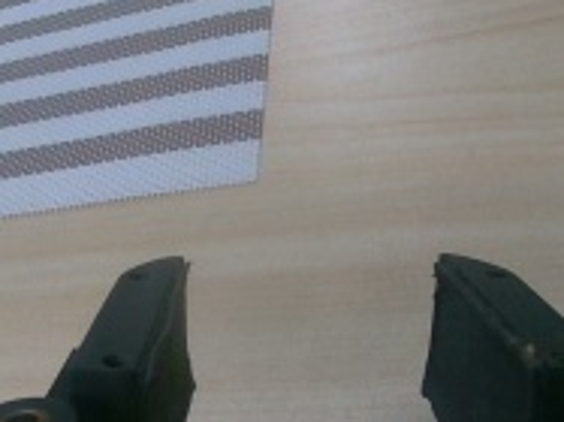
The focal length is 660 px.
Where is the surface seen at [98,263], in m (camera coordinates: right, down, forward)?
(-0.048, 0.014, 0.168)

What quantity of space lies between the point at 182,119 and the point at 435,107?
7.1 centimetres

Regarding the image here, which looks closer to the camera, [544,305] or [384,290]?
[544,305]

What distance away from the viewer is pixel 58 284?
16.7cm

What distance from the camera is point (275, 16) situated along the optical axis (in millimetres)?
210

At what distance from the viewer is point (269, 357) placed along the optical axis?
0.460 feet

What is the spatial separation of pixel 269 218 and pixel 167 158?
4.0 centimetres

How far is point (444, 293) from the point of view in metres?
0.095

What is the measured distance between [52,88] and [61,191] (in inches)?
1.90

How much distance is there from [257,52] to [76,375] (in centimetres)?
14.7

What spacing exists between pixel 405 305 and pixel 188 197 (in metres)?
0.066

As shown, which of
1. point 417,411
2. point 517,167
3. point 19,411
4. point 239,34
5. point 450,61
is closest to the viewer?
point 19,411

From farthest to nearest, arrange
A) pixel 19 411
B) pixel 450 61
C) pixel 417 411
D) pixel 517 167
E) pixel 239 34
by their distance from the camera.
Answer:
1. pixel 239 34
2. pixel 450 61
3. pixel 517 167
4. pixel 417 411
5. pixel 19 411

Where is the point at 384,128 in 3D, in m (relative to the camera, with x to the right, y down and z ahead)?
(0.026, -0.021, 0.171)

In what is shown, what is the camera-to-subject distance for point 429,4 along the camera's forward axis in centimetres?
19.5

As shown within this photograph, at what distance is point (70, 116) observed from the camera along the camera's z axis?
20.7 cm

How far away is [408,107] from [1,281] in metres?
0.118

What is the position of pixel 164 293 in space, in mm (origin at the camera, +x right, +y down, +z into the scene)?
(-16, 12, 90)

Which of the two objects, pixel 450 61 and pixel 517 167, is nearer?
pixel 517 167

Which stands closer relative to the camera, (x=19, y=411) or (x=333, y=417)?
(x=19, y=411)

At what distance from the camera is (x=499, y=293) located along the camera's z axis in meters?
0.087

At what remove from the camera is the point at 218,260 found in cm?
15.9

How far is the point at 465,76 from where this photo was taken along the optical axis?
0.572ft
